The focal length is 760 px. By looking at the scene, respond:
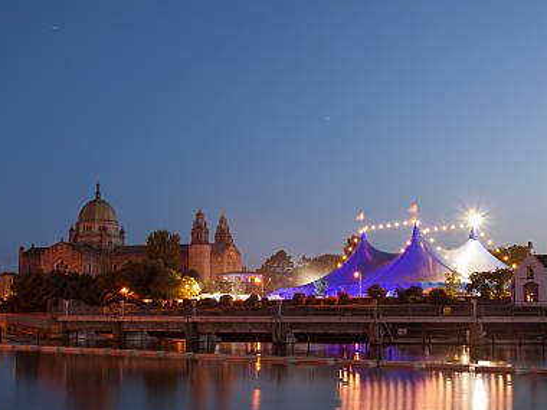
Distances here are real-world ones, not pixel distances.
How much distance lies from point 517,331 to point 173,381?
29811mm

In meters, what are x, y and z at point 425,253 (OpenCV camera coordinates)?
(13.55, 4.39, 67.11)

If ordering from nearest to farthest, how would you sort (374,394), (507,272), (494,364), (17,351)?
(374,394)
(494,364)
(17,351)
(507,272)

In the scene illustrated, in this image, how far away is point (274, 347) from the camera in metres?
50.2

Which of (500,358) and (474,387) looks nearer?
(474,387)

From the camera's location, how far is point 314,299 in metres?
64.2

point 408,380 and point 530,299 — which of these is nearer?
point 408,380

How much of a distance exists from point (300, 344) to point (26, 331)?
1336 inches

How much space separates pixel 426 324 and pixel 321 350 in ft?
24.0

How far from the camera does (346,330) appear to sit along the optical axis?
49339mm

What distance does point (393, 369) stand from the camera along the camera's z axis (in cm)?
3694

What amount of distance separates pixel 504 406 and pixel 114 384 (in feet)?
52.2

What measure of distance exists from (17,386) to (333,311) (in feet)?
81.2

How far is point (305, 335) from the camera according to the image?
61320mm

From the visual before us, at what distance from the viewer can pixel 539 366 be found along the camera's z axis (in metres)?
37.9

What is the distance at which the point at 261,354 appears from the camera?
46.0m

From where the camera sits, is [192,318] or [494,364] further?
[192,318]

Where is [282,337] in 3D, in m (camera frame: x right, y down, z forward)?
(0.64, 8.94, 50.81)

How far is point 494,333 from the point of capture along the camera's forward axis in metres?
52.4

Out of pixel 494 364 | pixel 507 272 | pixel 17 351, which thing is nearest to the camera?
pixel 494 364

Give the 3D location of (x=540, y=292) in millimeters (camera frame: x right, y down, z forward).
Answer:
(19954, 6577, 56033)

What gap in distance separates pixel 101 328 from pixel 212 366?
25.6 meters

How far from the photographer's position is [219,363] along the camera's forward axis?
4047 centimetres
